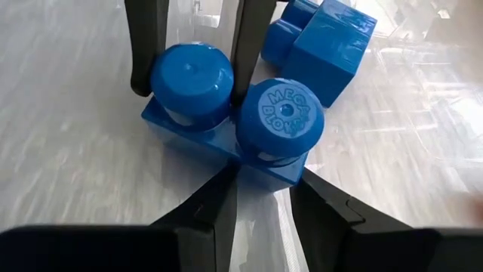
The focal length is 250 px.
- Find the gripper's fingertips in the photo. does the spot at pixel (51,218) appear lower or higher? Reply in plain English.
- In the photo, the spot at pixel (51,218) appears lower than the gripper's fingertips.
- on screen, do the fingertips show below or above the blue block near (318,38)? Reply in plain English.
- In the photo, the fingertips are below the blue block near (318,38).
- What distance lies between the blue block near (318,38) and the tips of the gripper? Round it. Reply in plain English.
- The distance separating the blue block near (318,38) from the fingertips is 9 cm.
